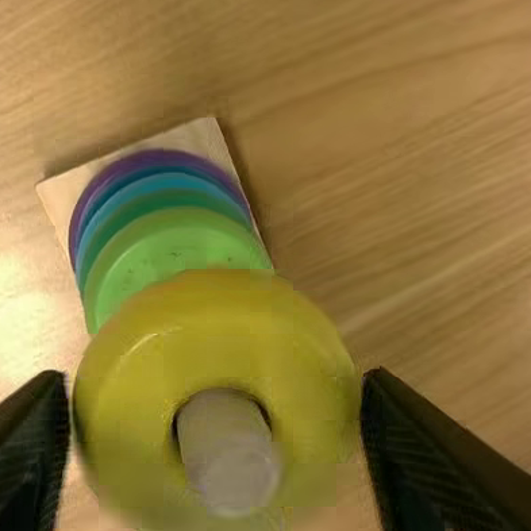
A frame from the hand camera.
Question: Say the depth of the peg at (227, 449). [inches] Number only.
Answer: 2.7

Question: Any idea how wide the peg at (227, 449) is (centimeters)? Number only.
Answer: 1.3

